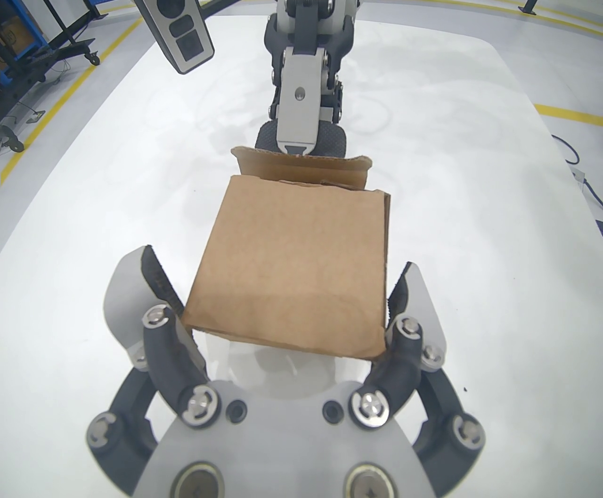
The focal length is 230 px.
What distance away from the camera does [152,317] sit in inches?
3.13

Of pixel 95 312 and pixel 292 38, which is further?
pixel 95 312

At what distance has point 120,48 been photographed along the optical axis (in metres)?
1.73

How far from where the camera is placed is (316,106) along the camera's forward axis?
0.11 meters

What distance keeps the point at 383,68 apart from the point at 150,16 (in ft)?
1.03

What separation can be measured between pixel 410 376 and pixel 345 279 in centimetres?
4.2

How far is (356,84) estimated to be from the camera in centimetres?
29.4

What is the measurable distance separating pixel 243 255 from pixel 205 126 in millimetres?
234

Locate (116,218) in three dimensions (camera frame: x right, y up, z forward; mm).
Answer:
(-164, 33, 209)

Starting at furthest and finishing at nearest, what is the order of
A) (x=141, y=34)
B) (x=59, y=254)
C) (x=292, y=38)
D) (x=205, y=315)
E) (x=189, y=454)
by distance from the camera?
(x=141, y=34) → (x=59, y=254) → (x=292, y=38) → (x=205, y=315) → (x=189, y=454)

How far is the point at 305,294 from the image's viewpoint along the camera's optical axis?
93 millimetres

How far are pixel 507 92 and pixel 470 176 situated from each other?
206 millimetres

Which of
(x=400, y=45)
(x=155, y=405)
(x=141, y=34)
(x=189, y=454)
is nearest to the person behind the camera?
(x=189, y=454)

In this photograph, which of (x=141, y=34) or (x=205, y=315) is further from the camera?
(x=141, y=34)

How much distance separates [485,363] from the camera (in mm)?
150

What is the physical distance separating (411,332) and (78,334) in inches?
8.86

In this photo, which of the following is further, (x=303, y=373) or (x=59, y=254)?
(x=59, y=254)

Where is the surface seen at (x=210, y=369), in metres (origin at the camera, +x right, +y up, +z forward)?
(-0.053, -0.080, 0.153)

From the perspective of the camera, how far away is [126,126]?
26.6 centimetres

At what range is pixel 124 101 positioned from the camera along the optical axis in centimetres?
28.9

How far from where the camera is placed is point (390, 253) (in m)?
0.19

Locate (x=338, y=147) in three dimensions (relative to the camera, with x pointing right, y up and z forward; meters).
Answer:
(0.031, 0.064, 0.136)

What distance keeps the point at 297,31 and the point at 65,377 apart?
26.2 centimetres
